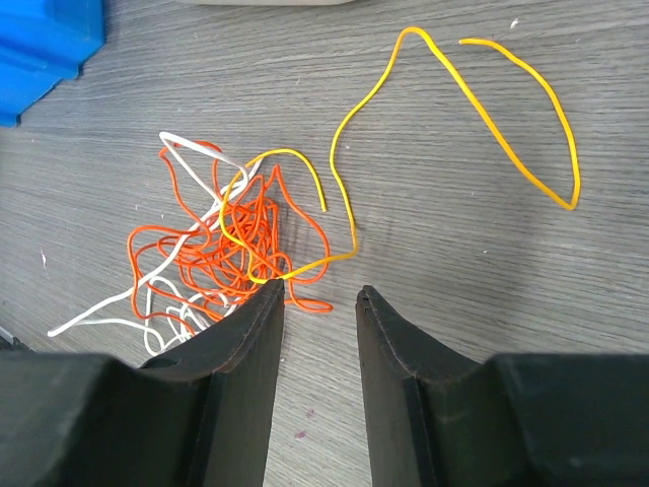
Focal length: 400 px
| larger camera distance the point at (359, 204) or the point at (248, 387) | the point at (359, 204) |
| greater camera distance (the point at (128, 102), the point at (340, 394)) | the point at (128, 102) |
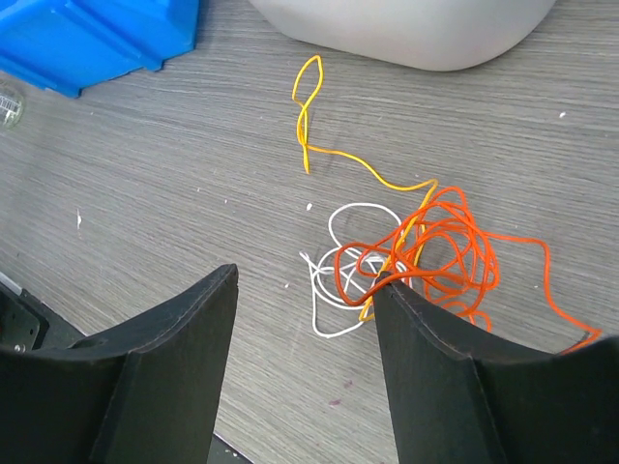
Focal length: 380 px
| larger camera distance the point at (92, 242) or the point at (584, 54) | the point at (92, 242) |
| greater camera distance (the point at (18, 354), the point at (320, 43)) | the point at (320, 43) |
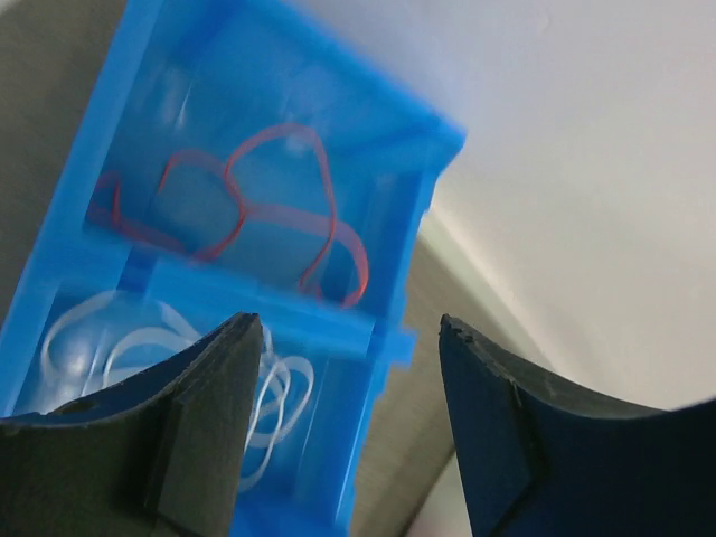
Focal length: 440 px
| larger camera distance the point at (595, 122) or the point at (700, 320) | the point at (700, 320) |
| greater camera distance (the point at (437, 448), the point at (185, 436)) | the point at (437, 448) |
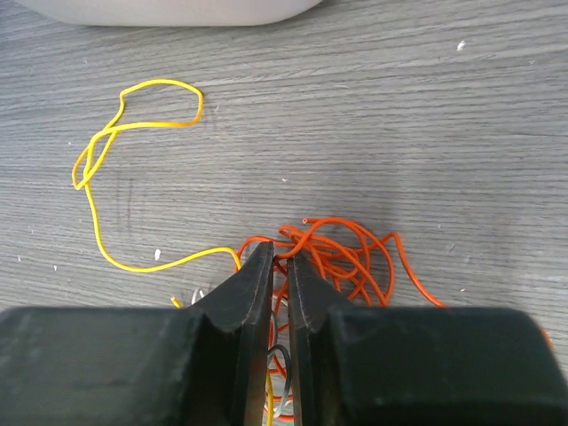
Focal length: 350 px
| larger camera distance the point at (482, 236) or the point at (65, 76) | the point at (65, 76) |
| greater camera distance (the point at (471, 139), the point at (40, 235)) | the point at (40, 235) |
